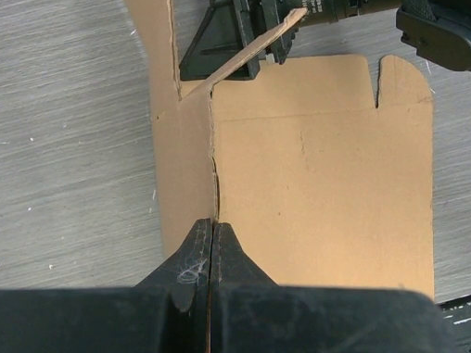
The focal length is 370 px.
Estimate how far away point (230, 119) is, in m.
0.381
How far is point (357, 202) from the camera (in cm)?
39.7
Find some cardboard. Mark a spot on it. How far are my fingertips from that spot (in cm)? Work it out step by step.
Where the fingertips would meet: pixel (207, 225), depth ≈ 14.9 cm
Cardboard: pixel (287, 155), depth ≈ 38.8 cm
Ahead = object depth - fingertip depth = 38.8 - 14.9 = 23.9 cm
Right of the fingertips ≈ 8.2 cm
Down from the fingertips ≈ -4.8 cm
Total distance = √(ahead² + right² + down²) = √(23.9² + 8.2² + (-4.8)²) = 25.7 cm
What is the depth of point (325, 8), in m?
0.264
